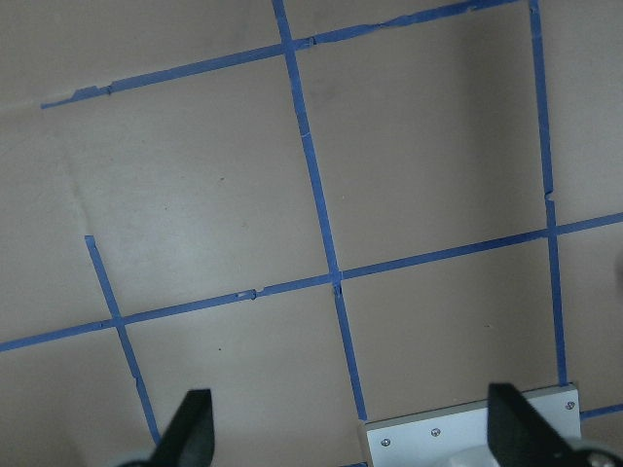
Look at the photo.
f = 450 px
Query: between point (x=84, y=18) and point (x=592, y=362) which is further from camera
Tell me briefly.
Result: Point (x=592, y=362), by depth.
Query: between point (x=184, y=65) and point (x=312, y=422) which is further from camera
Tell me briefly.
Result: Point (x=312, y=422), by depth.
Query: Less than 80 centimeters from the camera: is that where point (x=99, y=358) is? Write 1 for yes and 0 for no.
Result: 1
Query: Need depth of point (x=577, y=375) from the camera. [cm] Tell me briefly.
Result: I'd estimate 53.5 centimeters.
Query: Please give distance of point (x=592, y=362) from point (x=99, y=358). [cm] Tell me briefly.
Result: About 57.3 centimeters apart.
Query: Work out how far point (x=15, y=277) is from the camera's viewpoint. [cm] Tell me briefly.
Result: Around 49.1 centimeters.
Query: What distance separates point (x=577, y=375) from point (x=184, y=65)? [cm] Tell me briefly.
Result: It comes to 55.8 centimeters.
